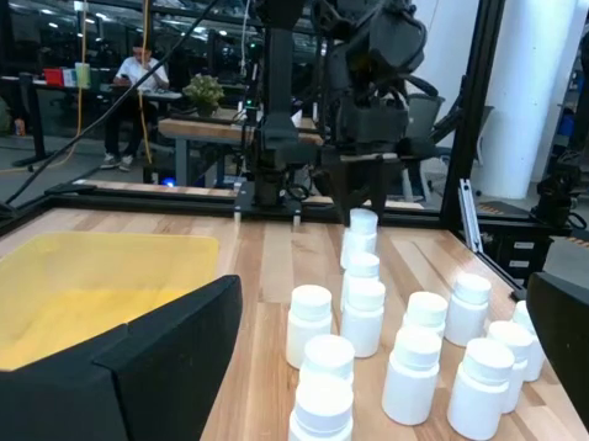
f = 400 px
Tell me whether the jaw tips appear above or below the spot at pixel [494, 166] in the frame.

In the frame, the jaw tips are below the spot at pixel [494, 166].

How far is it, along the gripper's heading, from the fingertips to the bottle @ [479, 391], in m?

About 0.142 metres, forward only.

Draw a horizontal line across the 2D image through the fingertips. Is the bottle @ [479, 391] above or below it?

In the 2D image, the bottle @ [479, 391] is below the fingertips.

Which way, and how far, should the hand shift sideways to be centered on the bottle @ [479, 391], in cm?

Probably 8.5 centimetres right.

